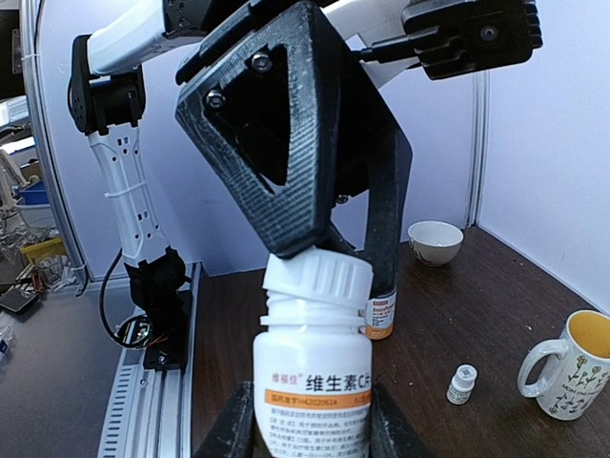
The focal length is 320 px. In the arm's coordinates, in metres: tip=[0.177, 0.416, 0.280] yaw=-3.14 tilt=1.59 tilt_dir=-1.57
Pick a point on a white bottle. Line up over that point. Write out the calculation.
White bottle: pixel (313, 382)
Going straight down, the gripper lands at: (314, 400)
Error right in the picture ≈ 0.002 m
Error up in the picture ≈ -0.015 m (measured in the arm's xy plane; from this camera angle, the point appears above the landing spot)
Picture right, in the arm's axes = (cos(yaw), sin(yaw)) = (cos(-3.14), sin(-3.14)) = (-1.000, -0.002)
Picture up, in the arm's axes = (-sin(yaw), cos(yaw)) = (0.002, -1.000)
Move = error right * picture right + error up * picture up = 0.002 * (-1.000, -0.002) + (-0.015) * (0.002, -1.000) = (-0.002, 0.015) m
Goal = tip + move = (0.177, 0.416) + (-0.002, 0.015) = (0.175, 0.431) m
Length of the move = sqrt((-0.002)^2 + 0.015^2) = 0.015 m
Lined up before moving (within 0.02 m)? 0.015 < 0.02, so yes
